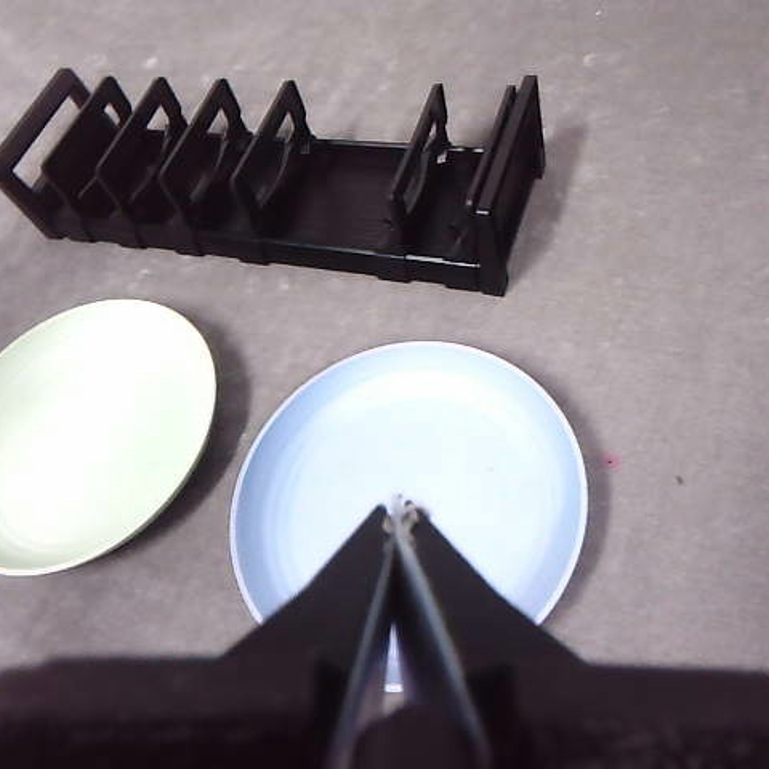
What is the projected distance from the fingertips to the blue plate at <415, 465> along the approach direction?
26.9 cm
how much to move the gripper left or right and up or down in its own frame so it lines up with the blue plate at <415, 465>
0.8 cm right, 13.0 cm down
